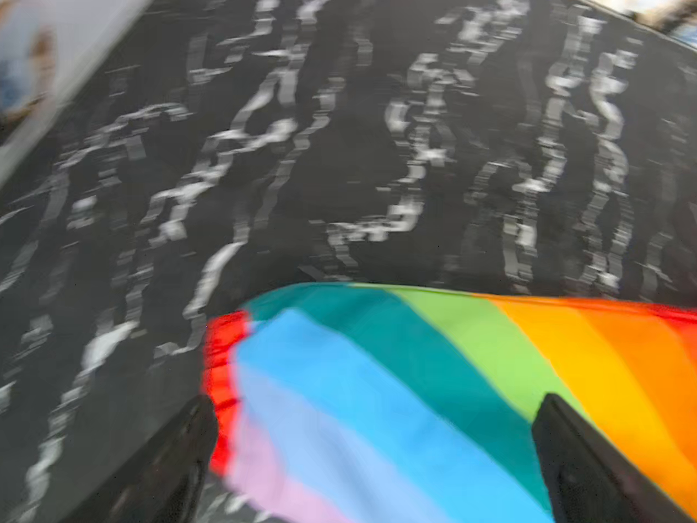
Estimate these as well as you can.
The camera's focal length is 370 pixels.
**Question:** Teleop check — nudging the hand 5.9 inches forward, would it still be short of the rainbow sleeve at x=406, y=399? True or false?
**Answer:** False.

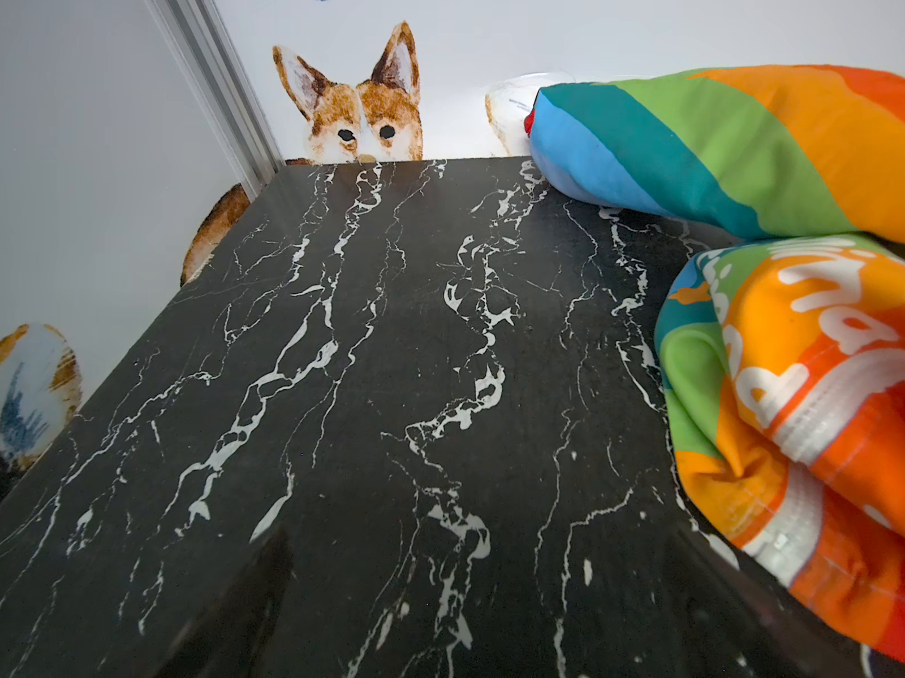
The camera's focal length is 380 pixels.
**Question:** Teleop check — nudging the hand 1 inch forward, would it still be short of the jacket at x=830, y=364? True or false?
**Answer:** True.

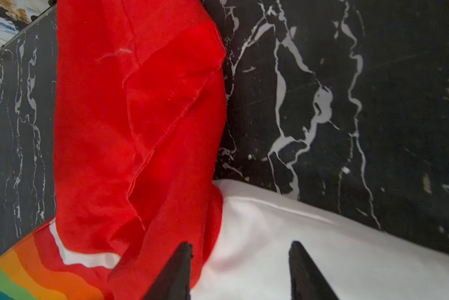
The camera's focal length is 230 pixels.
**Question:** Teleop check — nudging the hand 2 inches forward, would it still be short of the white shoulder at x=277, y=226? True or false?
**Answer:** False.

